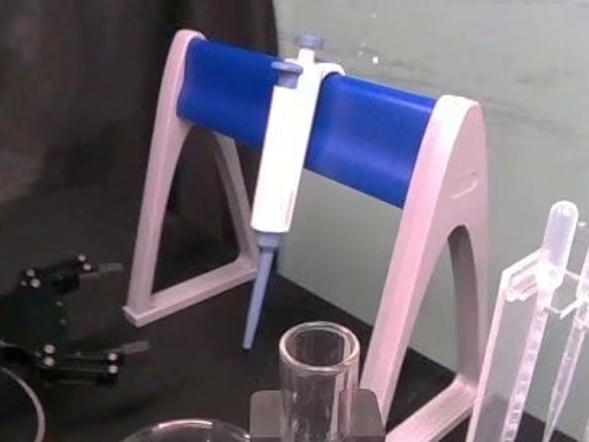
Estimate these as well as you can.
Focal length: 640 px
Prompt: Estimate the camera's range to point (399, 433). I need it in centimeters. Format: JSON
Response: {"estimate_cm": 48.9}

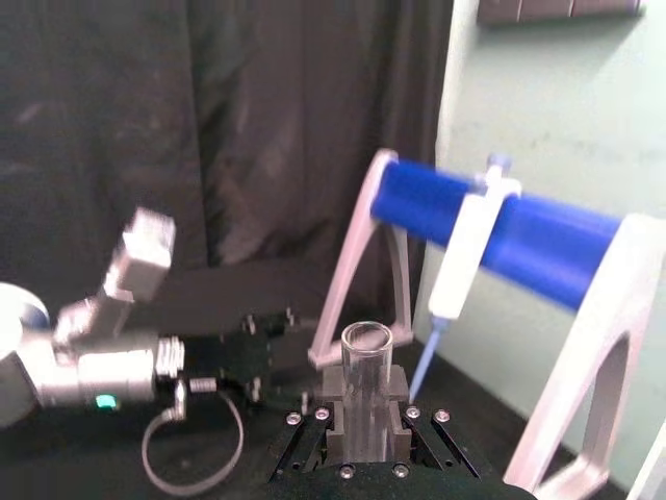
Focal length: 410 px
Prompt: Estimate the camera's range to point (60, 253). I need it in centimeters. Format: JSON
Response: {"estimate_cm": 65.7}

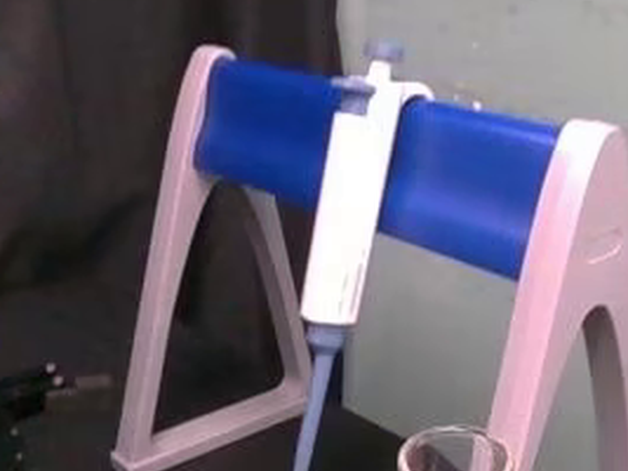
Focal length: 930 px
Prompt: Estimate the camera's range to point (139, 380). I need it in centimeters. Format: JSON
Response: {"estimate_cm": 60.4}

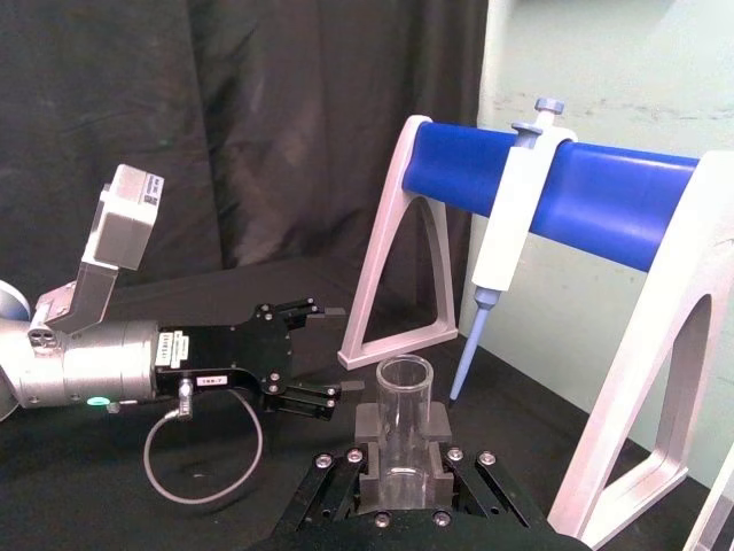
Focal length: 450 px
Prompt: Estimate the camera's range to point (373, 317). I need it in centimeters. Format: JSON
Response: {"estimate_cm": 63.8}

